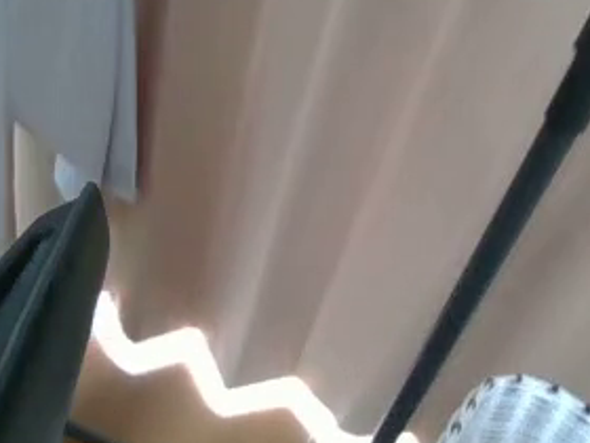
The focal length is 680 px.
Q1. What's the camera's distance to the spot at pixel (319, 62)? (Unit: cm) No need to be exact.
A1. ~75 cm

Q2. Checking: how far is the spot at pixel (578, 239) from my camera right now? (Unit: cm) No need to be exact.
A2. ~80 cm

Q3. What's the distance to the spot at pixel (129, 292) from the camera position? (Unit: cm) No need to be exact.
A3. ~105 cm

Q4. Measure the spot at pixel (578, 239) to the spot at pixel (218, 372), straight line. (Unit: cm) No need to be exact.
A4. ~53 cm

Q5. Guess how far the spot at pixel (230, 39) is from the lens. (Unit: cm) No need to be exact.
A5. ~76 cm

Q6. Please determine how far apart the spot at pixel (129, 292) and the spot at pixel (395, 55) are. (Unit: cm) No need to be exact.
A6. ~56 cm

